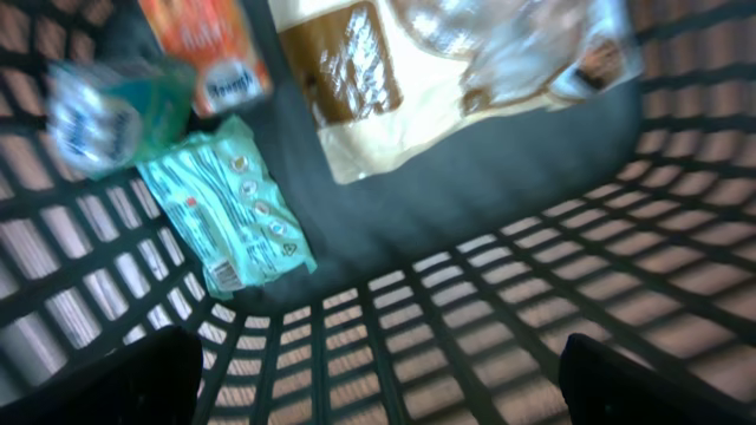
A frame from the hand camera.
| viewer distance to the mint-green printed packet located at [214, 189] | 25.1 centimetres. |
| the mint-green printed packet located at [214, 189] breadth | 6.9 centimetres. |
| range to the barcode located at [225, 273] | 26.6 centimetres. |
